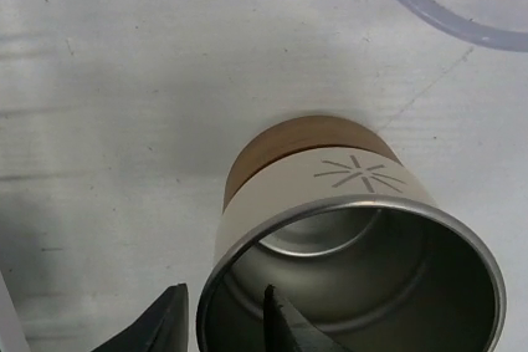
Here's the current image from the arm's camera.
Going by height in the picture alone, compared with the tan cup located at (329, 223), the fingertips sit lower.
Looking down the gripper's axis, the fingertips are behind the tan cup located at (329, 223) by 4 centimetres.
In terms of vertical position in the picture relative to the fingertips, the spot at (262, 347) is further down.
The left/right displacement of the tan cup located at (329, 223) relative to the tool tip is 4 centimetres to the right.
